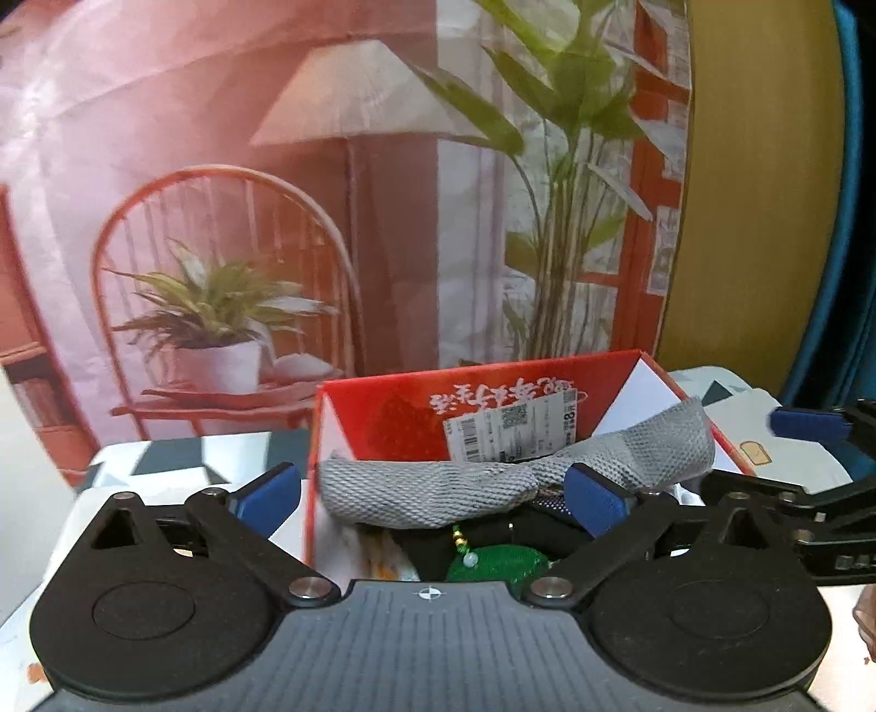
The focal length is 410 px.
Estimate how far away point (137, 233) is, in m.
0.422
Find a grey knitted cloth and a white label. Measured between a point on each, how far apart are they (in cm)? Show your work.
Grey knitted cloth: pixel (670, 448), depth: about 25.0 cm
White label: pixel (518, 431), depth: about 38.4 cm
Gap across the image: about 8.5 cm
Depth gap = 38.4 - 25.0 = 13.4 cm
Straight-line distance = sqrt(gap across the image^2 + depth gap^2) = sqrt(8.5^2 + 13.4^2) = 15.9 cm
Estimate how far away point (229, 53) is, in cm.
33.0
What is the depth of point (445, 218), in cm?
50.0
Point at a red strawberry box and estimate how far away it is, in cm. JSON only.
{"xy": [393, 416], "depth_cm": 35.7}
